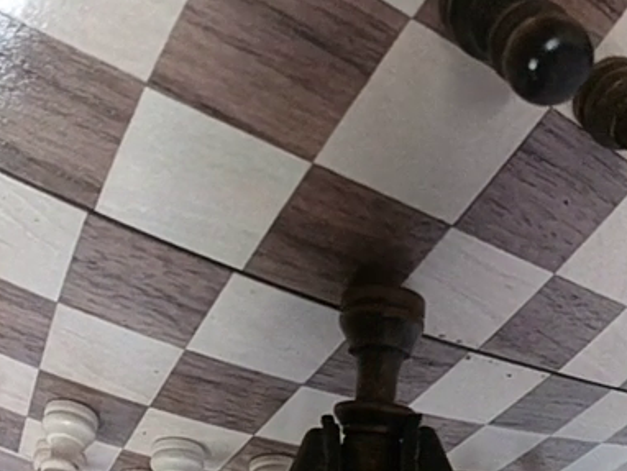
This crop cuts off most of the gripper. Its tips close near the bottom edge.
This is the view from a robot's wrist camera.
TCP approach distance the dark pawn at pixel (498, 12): 0.9 centimetres
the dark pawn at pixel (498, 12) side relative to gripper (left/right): Right
